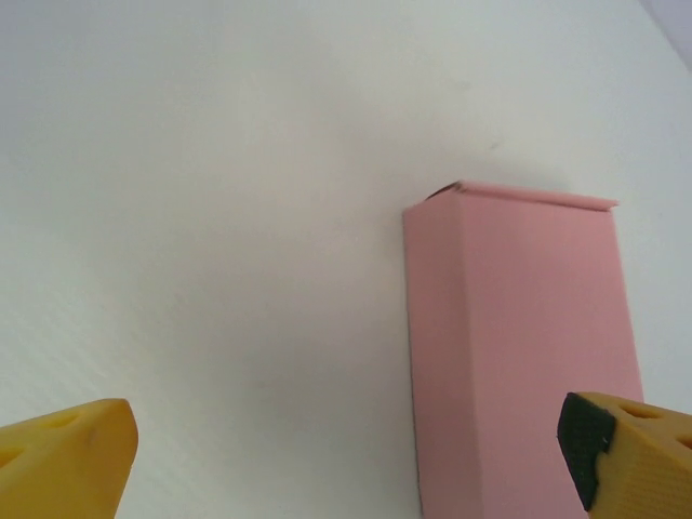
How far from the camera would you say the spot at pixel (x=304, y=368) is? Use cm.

The camera is 17.7 centimetres from the spot at pixel (x=304, y=368).

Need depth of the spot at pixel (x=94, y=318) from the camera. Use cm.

The camera is 15.0 centimetres from the spot at pixel (x=94, y=318).

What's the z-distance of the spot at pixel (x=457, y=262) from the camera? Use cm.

Maybe 16.7 centimetres.

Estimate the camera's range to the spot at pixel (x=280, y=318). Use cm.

Its depth is about 17.7 centimetres.

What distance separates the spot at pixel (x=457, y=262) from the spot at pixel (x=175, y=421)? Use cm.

approx 12.2 centimetres

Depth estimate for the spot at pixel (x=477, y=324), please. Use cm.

Maybe 15.9 centimetres.

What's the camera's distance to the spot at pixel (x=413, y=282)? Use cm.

The spot at pixel (x=413, y=282) sits about 19.7 centimetres away.

